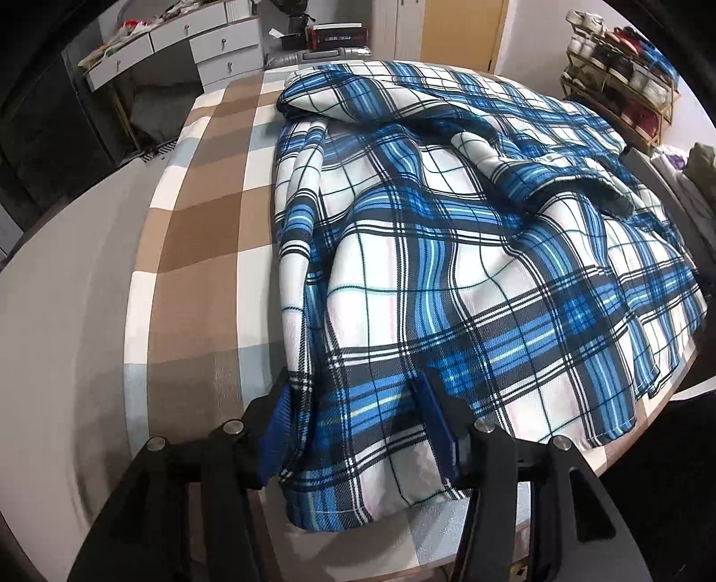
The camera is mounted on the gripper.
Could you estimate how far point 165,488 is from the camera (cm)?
4.6cm
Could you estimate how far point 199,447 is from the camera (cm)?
6.7cm
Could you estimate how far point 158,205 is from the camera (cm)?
17.2cm
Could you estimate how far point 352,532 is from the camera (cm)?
10.2cm
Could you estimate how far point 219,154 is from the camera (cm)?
20.3cm
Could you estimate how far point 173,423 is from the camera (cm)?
11.9cm
